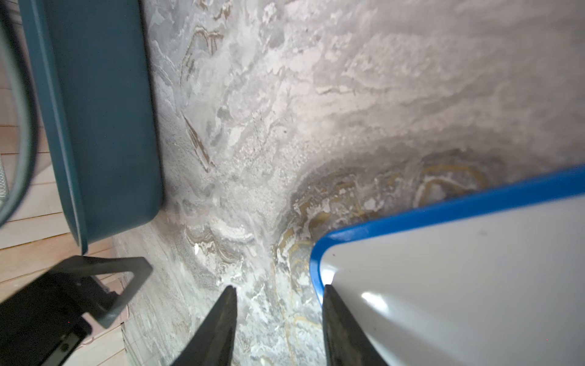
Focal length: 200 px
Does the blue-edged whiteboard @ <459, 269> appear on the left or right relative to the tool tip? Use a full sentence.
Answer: Relative to the end effector, the blue-edged whiteboard @ <459, 269> falls on the right.
